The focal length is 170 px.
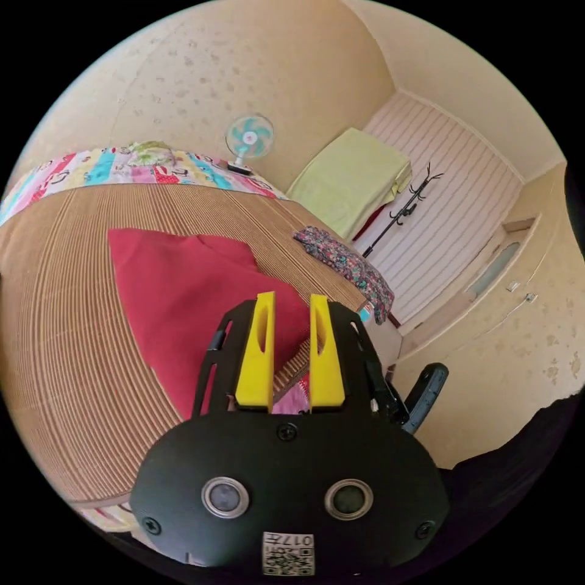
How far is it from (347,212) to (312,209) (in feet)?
1.468

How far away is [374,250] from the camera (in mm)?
2330

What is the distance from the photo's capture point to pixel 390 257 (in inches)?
88.63

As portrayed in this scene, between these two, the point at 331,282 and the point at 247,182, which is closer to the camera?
the point at 331,282

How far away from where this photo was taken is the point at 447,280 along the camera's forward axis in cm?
190.3

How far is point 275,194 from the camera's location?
1.118 m

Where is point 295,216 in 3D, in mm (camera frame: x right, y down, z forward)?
(11, -494, 970)

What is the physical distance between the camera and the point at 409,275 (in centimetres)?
220.3

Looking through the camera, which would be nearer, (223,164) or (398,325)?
(223,164)

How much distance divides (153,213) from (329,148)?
2.356 m

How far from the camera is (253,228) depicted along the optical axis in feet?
2.034

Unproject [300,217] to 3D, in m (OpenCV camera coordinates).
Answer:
(0.037, -0.495, 0.990)

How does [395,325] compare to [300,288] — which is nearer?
[300,288]

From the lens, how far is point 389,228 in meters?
2.078

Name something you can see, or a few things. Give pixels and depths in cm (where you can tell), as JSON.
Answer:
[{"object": "flowered garment", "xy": [347, 262], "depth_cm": 73.1}, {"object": "small fan", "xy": [248, 139]}, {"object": "coat rack", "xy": [405, 207], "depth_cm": 175.9}, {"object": "striped mat", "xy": [61, 341]}, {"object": "red long sleeve", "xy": [183, 292]}]

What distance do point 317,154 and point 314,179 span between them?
390 millimetres

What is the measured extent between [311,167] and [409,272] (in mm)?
2023

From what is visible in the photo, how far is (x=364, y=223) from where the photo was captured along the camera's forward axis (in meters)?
2.061
